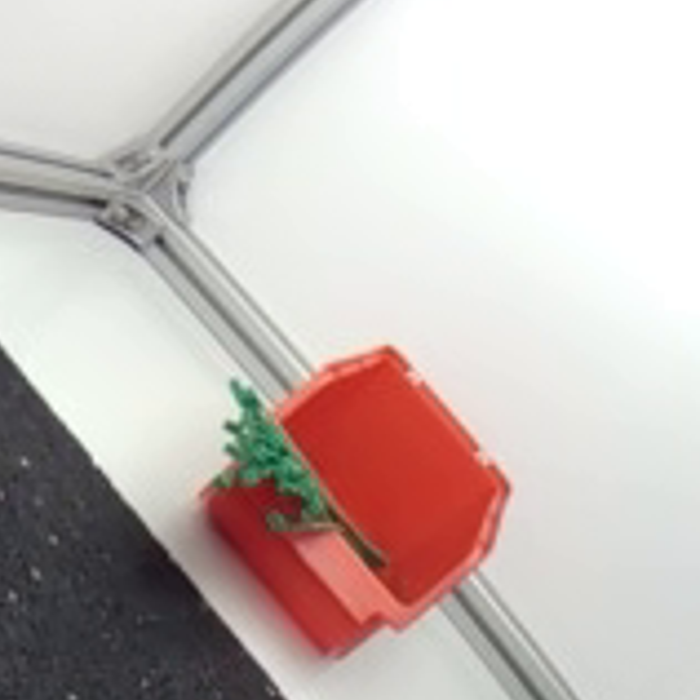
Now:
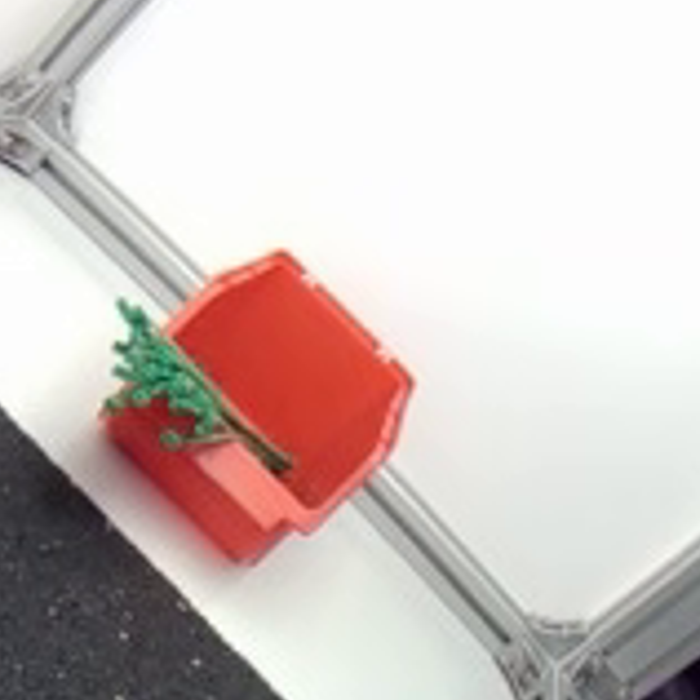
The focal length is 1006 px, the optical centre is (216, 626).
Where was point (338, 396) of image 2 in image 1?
[436, 496]
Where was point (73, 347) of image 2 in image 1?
[178, 426]
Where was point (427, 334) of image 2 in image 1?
[521, 442]
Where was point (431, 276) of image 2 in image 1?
[533, 384]
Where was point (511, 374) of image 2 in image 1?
[605, 487]
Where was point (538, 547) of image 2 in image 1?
[620, 663]
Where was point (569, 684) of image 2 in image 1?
out of view
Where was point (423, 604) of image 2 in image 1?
out of view
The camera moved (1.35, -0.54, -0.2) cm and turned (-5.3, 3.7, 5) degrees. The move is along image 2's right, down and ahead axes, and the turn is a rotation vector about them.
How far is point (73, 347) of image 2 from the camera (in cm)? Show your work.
Match in image 1: (178, 426)
Lens distortion: too large to triangulate
Depth by eye ≈ 66.0 cm
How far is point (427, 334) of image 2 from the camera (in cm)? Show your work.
Match in image 1: (521, 442)
Lens distortion: too large to triangulate
Depth by eye ≈ 81.6 cm
